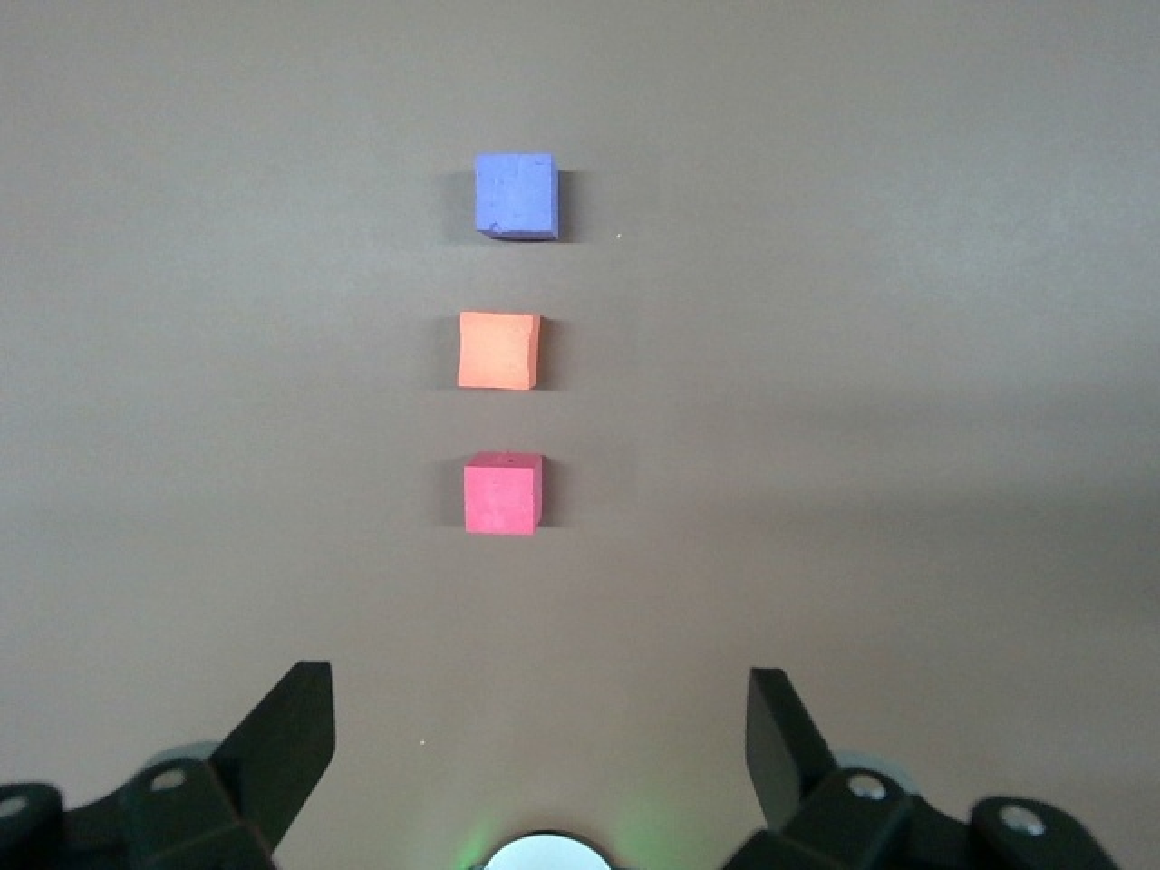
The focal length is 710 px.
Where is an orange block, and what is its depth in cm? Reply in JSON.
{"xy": [497, 343], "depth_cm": 57.2}
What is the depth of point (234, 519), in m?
0.68
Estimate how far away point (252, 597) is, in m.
0.69
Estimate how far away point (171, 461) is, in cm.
66.8
